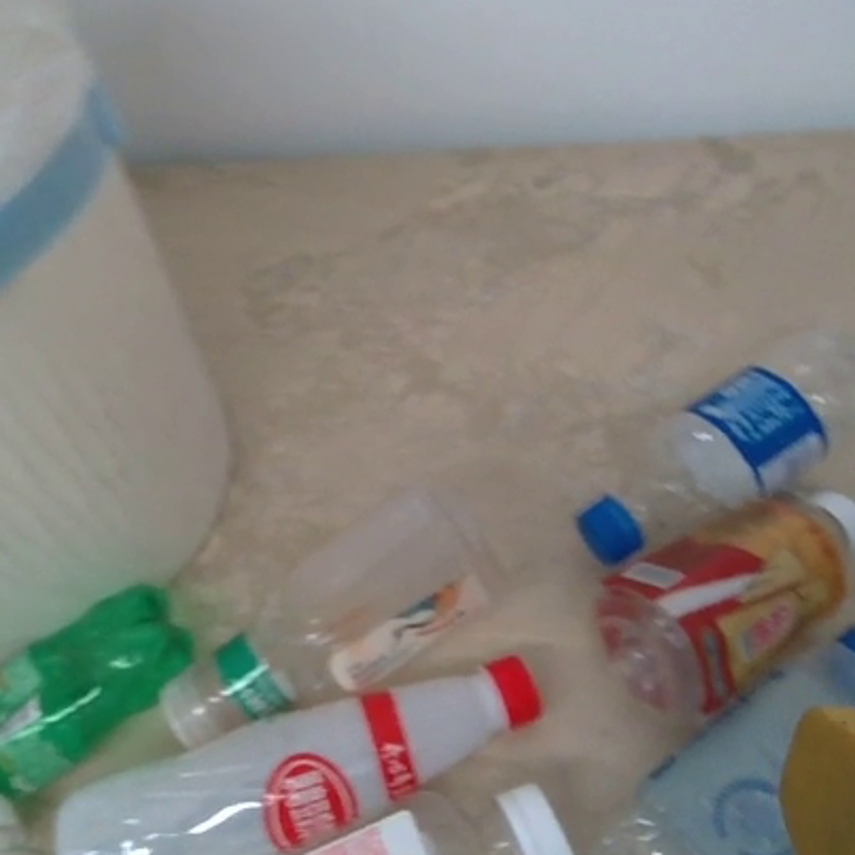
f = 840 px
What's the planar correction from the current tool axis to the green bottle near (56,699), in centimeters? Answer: The gripper should go 14.3cm to the left and 20.5cm down.
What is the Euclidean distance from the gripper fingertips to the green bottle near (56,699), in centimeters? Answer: Around 33.2cm, I'd say.
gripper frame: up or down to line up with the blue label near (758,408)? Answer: To aim directly at the blue label near (758,408), the end effector must shift, in its own frame, down.
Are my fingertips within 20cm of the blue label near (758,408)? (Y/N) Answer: N
